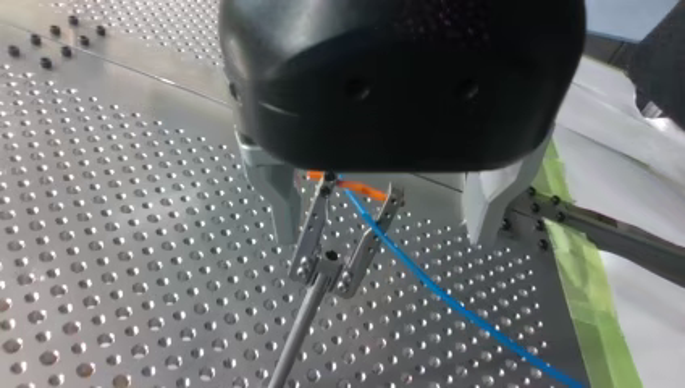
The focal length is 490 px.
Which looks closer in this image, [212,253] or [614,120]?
[212,253]

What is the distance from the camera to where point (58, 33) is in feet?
1.621

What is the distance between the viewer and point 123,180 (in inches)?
14.75

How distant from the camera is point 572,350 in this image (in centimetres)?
39.0

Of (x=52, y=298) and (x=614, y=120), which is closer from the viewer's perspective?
(x=52, y=298)

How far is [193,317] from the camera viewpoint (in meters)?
0.307

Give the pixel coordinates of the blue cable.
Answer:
(451, 304)

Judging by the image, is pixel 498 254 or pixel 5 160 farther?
pixel 498 254

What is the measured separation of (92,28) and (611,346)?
1.923 ft

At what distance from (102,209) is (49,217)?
0.108 feet

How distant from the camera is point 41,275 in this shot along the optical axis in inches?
11.67

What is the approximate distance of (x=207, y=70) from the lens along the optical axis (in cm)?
53.0

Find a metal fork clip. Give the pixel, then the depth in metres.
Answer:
(362, 259), 0.207 metres

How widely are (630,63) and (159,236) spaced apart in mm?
1081

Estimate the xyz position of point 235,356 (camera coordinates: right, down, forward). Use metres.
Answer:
(-0.068, 0.089, 0.297)

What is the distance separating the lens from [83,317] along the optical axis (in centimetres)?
28.5

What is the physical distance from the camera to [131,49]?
51.5 centimetres

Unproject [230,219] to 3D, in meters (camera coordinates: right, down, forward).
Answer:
(-0.091, 0.007, 0.379)
